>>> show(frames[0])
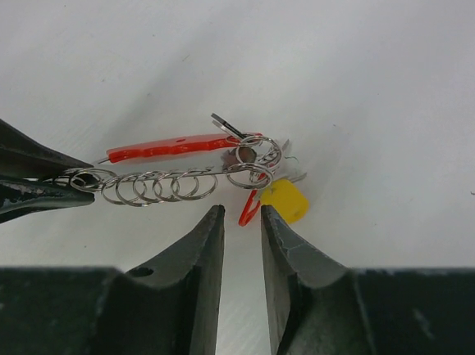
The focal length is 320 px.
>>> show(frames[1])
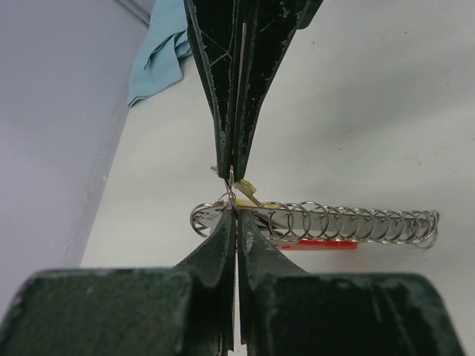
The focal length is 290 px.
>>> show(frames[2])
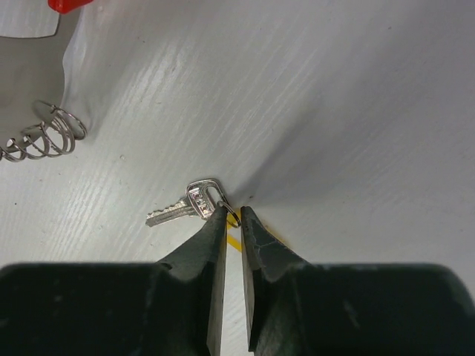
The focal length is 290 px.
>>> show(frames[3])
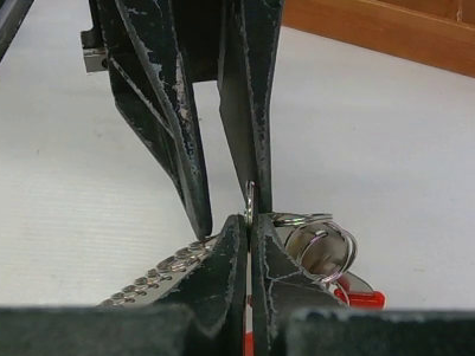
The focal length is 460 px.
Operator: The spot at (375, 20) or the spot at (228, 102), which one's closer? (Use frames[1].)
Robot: It looks like the spot at (228, 102) is nearer.
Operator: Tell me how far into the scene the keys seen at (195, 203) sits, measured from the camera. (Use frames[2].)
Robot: Its depth is about 0.159m.
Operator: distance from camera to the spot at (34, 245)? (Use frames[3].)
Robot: That's 0.292m.
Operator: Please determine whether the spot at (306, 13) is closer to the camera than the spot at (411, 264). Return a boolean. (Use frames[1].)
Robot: true
